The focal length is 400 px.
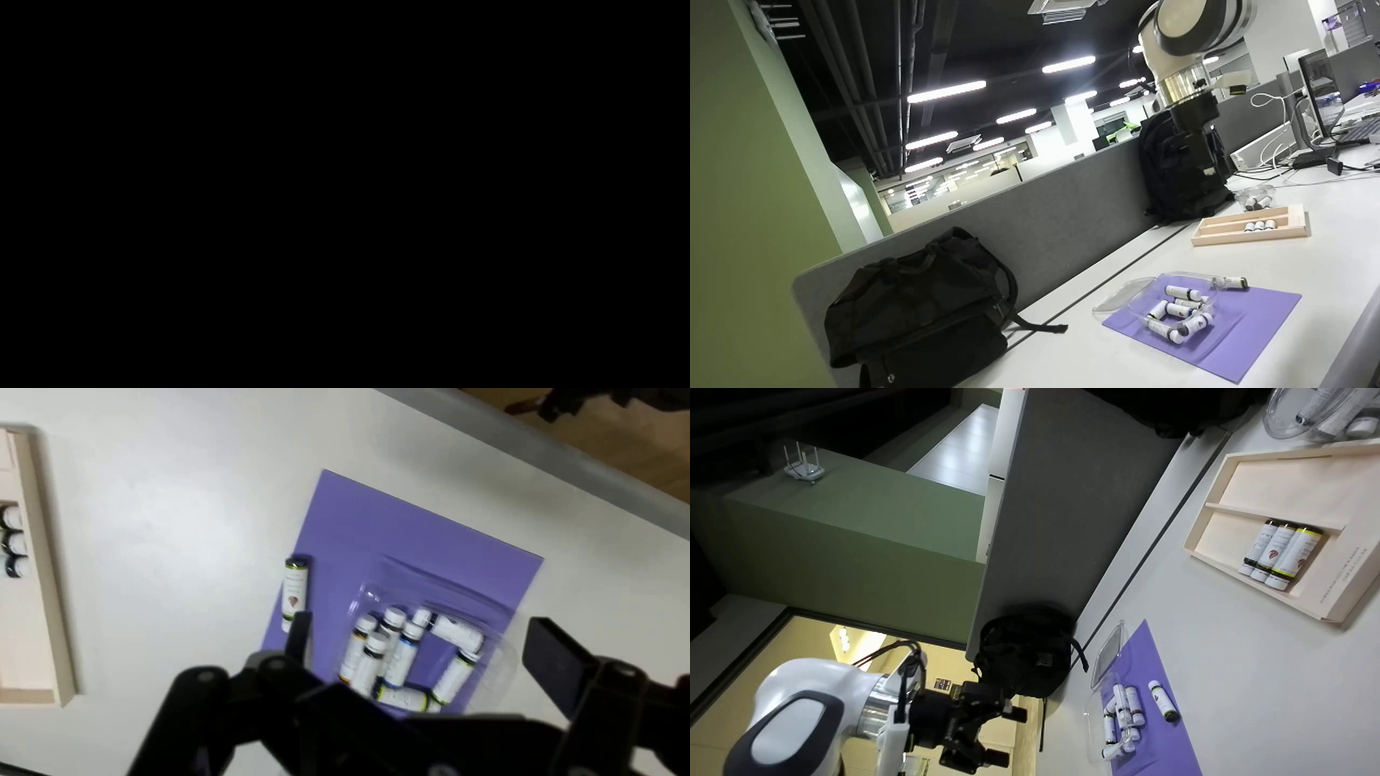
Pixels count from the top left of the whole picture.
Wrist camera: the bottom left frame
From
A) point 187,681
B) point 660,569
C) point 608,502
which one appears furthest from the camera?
point 660,569

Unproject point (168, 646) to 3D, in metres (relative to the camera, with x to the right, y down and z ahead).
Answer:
(-0.203, 0.071, 0.450)

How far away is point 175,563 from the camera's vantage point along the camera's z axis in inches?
16.56

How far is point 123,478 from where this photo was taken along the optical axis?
0.391 meters

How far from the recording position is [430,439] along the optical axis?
394 mm

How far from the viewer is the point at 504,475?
0.409 metres

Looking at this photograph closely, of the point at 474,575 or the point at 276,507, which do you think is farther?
the point at 474,575

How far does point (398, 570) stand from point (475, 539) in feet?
0.294

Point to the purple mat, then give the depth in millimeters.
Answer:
(344, 512), 412 millimeters

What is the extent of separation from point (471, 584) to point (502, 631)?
72mm

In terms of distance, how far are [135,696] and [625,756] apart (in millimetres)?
506

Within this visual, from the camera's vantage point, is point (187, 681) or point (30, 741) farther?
point (30, 741)

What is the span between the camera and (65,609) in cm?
43.1

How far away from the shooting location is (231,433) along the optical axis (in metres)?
0.383

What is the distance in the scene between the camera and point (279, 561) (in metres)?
0.425

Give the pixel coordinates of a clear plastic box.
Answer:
(371, 594)

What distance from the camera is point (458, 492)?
412mm

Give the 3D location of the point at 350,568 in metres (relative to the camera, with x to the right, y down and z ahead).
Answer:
(0.003, -0.018, 0.430)

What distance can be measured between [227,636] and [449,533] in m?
0.271
